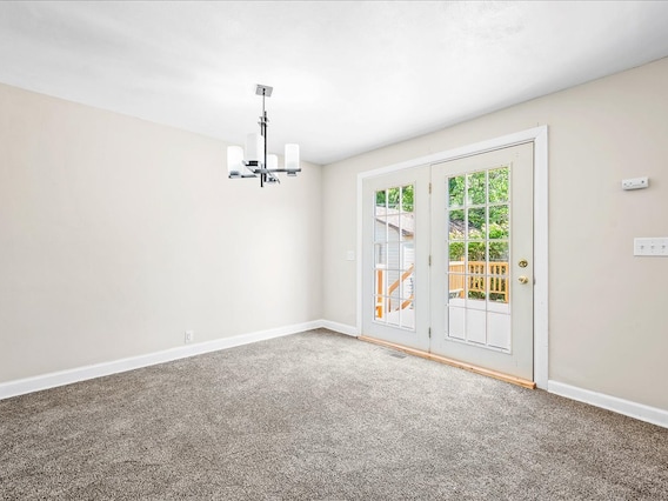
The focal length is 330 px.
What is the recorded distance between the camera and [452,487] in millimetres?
1713

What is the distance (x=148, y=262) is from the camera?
3410 mm

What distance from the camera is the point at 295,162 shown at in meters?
2.56

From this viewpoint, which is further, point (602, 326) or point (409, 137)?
point (409, 137)

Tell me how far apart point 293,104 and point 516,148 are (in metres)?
2.09

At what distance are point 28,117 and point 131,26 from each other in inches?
61.5

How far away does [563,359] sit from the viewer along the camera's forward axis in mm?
2837

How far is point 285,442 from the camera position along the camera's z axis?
2070 mm

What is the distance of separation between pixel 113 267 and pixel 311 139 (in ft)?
8.28

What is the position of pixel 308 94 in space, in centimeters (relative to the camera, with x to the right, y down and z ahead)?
(-22, -134, 287)

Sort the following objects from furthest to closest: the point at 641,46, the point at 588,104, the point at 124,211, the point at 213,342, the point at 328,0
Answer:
the point at 213,342
the point at 124,211
the point at 588,104
the point at 641,46
the point at 328,0

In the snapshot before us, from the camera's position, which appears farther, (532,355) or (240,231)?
(240,231)

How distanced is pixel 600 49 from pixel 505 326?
2.26 meters

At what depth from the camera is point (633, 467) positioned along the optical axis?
75.0 inches

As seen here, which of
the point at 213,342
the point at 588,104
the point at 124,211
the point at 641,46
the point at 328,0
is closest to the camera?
the point at 328,0

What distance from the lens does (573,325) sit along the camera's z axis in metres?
2.79

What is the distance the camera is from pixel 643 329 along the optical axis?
245cm

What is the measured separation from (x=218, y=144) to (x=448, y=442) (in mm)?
3725

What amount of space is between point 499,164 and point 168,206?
11.1ft

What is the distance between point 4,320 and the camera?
260 cm

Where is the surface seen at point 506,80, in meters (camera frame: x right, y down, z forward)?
(1.34, -1.33, 2.67)

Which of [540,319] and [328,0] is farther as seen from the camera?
[540,319]

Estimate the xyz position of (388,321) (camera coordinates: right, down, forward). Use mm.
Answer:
(690, 908, 4302)
